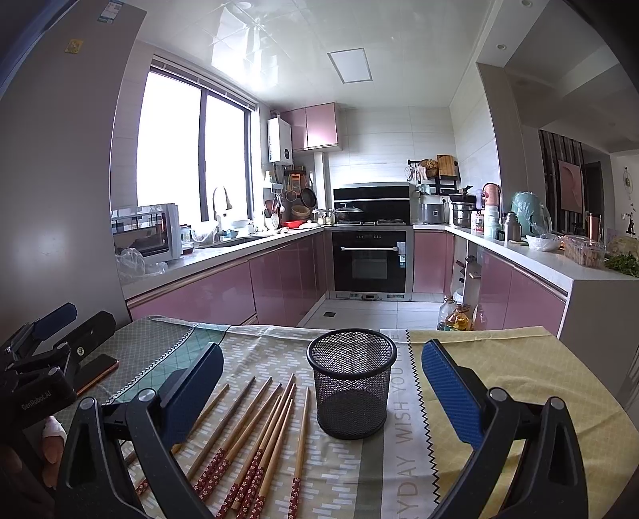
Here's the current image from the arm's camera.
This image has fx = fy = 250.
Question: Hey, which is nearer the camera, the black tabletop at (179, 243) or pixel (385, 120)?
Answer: black tabletop not found

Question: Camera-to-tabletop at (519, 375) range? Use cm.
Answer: 24.7 cm

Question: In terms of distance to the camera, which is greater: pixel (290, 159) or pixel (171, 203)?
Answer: pixel (290, 159)

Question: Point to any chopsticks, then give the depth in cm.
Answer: (264, 438), 21.8 cm

